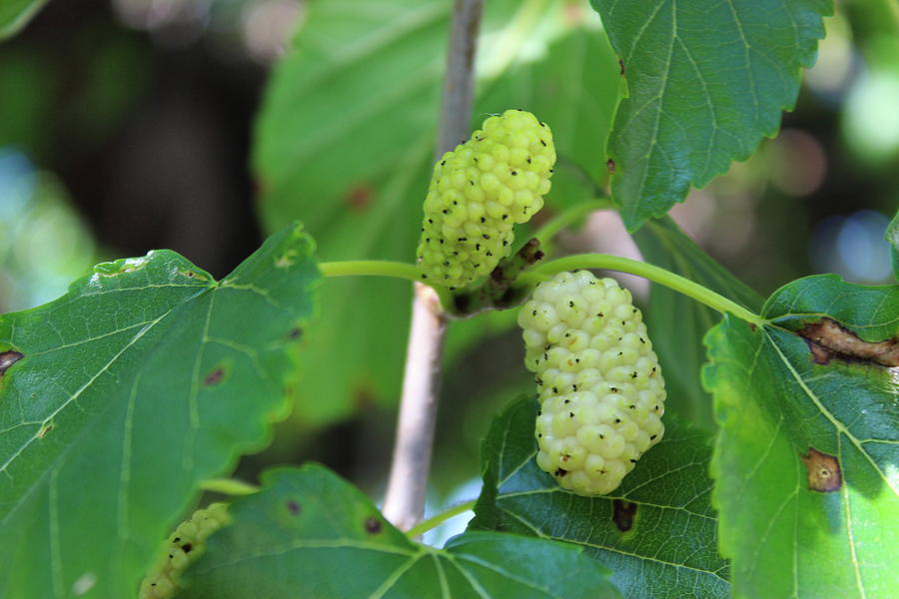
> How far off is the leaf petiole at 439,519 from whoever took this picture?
147 millimetres.
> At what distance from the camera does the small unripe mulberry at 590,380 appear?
132 millimetres.
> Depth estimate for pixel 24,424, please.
132 millimetres.
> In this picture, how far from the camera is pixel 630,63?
144 millimetres.
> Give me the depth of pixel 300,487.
129 millimetres.
